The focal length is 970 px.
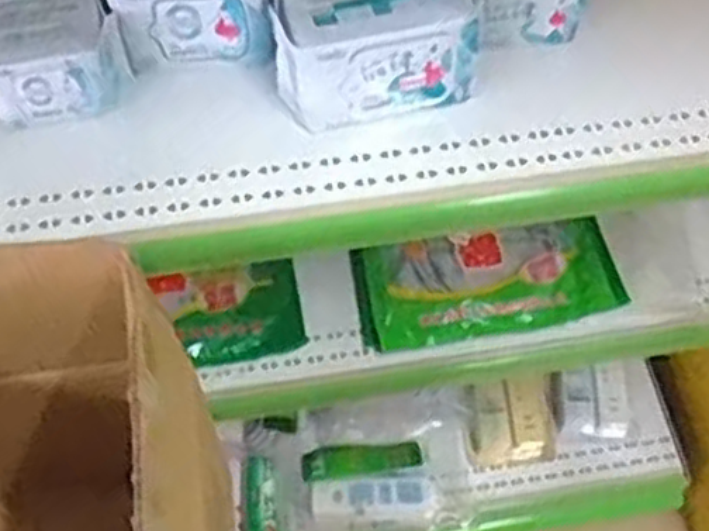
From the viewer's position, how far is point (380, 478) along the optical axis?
4.307 feet

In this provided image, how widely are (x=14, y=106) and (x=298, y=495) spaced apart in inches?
29.63

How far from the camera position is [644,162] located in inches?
30.73

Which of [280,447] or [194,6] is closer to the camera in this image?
[194,6]

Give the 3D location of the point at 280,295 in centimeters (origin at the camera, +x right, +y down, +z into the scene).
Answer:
(-8.0, 3.2, 105.2)

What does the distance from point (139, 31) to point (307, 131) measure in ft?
0.520

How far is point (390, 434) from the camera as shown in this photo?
4.574ft

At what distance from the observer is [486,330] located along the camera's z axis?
1.026m

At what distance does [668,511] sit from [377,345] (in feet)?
2.072

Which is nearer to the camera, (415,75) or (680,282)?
(415,75)

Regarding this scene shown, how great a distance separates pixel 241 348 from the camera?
1.032m

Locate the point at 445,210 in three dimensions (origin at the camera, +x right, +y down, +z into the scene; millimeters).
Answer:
(73, -44, 780)

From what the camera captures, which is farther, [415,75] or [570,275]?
[570,275]

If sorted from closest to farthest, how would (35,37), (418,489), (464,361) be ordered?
(35,37) < (464,361) < (418,489)

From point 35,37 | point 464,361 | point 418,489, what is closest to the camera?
point 35,37

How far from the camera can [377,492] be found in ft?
4.281

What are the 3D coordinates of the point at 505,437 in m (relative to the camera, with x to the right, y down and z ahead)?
(0.212, 0.241, 1.373)

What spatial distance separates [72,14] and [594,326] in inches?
23.84

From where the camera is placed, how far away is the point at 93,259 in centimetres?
71.3

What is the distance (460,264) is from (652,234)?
0.744ft

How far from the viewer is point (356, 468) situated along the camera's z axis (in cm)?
133.1

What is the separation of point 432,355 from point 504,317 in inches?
3.38

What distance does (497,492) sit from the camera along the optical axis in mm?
1360
